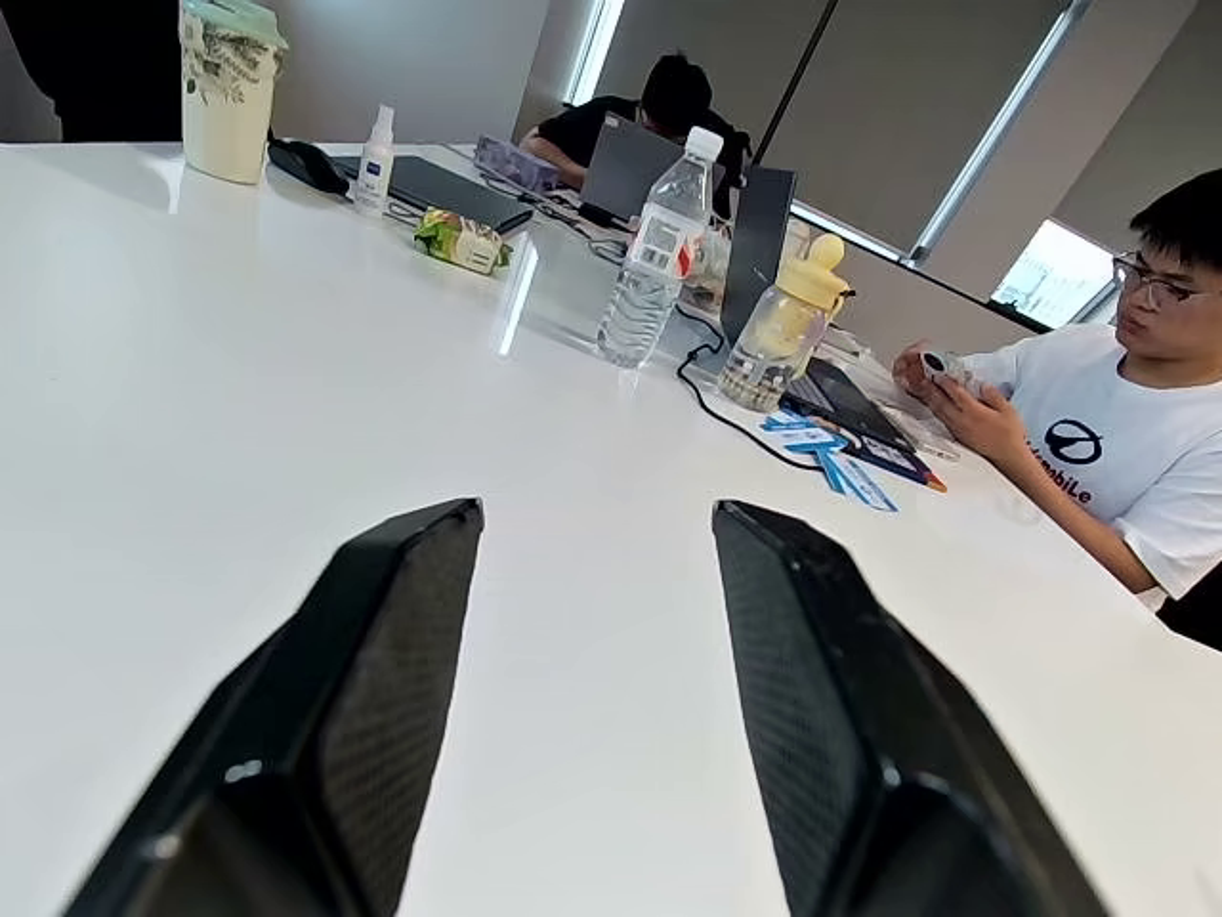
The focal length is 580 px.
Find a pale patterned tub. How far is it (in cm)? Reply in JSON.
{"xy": [230, 96], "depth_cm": 56.3}
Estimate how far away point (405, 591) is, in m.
0.069
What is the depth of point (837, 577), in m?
0.069
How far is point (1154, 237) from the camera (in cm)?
79.7
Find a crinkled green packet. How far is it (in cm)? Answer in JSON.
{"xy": [461, 241], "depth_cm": 68.7}
